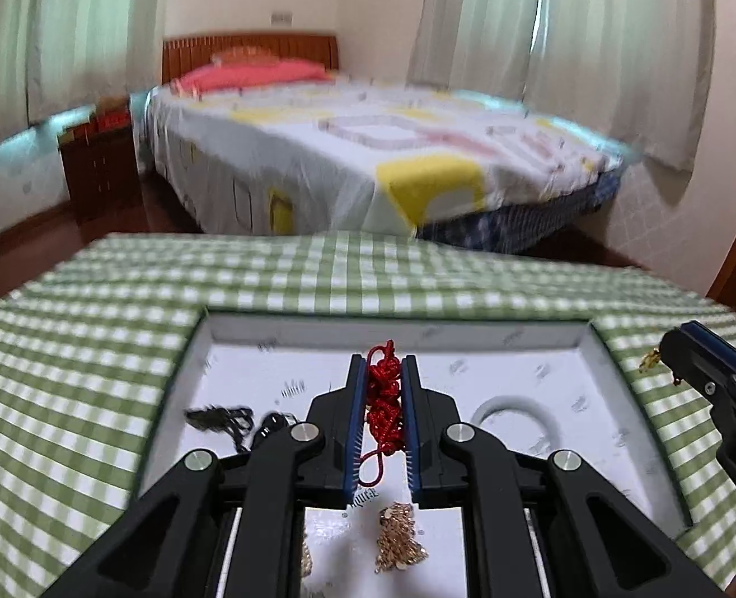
How far from the camera would you say the spot at pixel (228, 67) is? -> roughly 1.49 m
farther from camera: the spot at pixel (445, 26) or the spot at pixel (295, 155)? -> the spot at pixel (445, 26)
how far the spot at pixel (228, 67) from the spot at pixel (445, 26) -> roughly 1.24 m
Is the camera more than 2.6 m away from the spot at pixel (139, 189)? -> no
Could you estimate how far the spot at pixel (302, 56) is from the camera? -> roughly 2.05 m
I need to know if the spot at pixel (138, 298) is closer than 0.15 m to the camera. -> no
